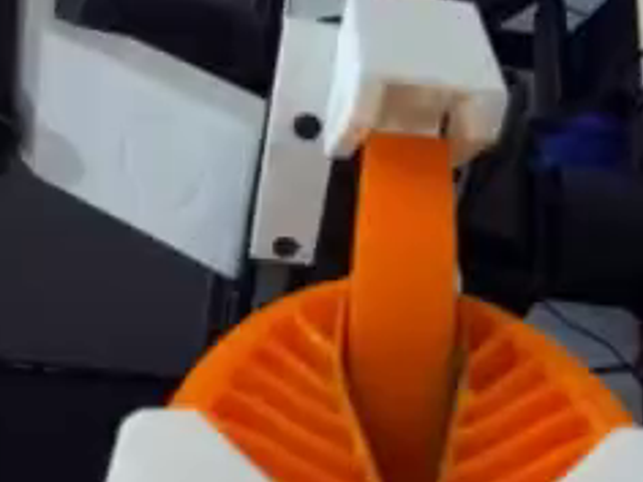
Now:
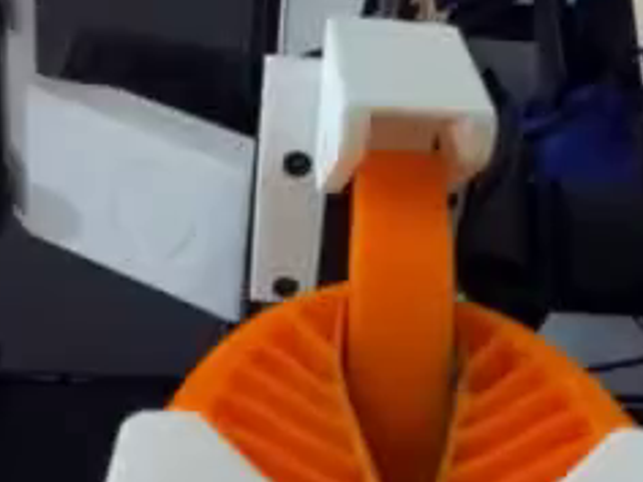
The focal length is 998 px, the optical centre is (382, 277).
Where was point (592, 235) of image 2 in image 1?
[587, 223]
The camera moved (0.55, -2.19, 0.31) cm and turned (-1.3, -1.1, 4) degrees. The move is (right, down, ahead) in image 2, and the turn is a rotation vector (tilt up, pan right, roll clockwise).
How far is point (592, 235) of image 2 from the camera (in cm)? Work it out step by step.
In image 1: (587, 223)
Lens distortion: small
Without the rotation = (587, 223) rotated by (1.3, 1.1, -4) degrees = (602, 185)
Disparity in y = 185 - 235 = -50 px
Pixels from centre = 185 - 277 = -92 px
Depth = (focal length * move down - pixels from centre * move ahead) / disparity = (998 * (-2.19) - (-92) * 0.31) / (-50) = (-2185.62 - (-28.52)) / (-50) = -2157.1 / (-50) = 43.1 cm
